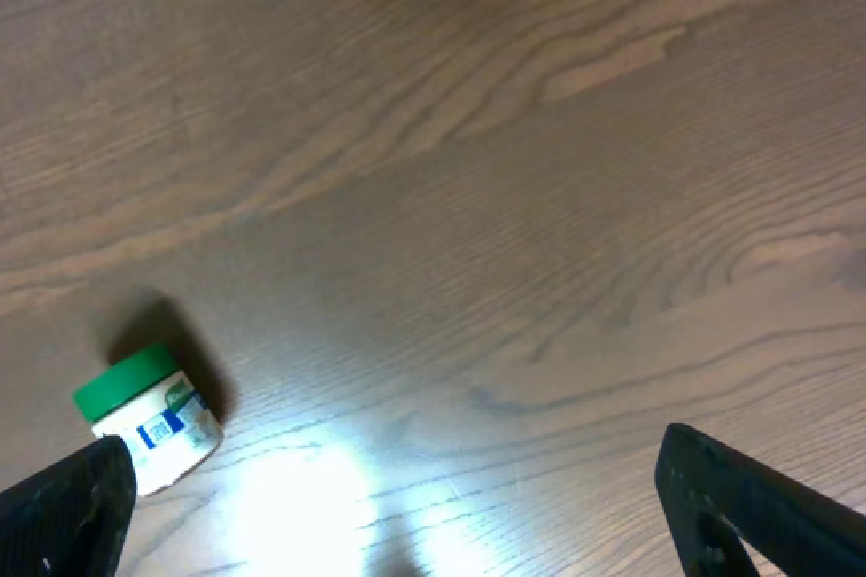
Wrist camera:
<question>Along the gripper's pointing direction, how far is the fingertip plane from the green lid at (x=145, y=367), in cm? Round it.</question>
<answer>21 cm</answer>
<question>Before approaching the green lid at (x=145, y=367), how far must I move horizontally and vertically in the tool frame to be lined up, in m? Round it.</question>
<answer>0.16 m to the left; 0.12 m down</answer>
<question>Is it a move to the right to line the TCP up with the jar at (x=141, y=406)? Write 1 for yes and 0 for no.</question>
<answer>0</answer>
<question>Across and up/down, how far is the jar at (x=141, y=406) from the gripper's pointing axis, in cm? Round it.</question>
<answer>15 cm to the left; 13 cm down</answer>
